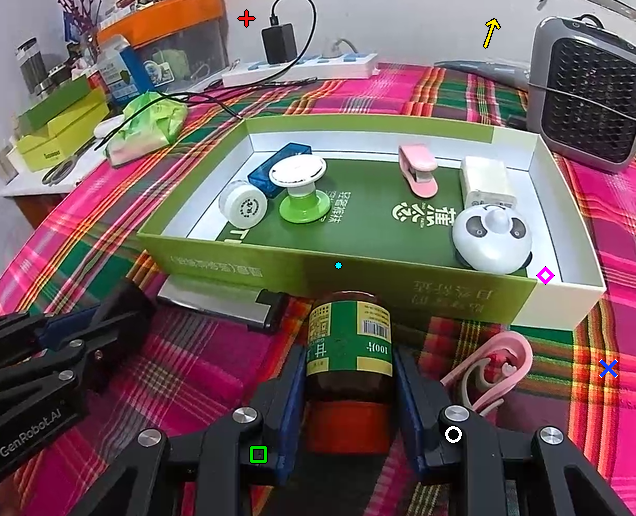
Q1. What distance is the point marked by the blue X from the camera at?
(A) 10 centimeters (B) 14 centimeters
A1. A

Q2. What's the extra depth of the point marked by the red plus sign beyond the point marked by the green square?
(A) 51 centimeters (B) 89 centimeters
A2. A

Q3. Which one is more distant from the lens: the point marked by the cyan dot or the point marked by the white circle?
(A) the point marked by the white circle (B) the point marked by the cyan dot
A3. B

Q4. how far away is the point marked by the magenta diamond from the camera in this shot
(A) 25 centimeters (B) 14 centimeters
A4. B

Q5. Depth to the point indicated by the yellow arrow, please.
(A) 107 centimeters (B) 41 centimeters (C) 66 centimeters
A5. B

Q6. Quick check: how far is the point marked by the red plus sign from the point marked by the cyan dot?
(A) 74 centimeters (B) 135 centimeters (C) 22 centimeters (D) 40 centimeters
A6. A

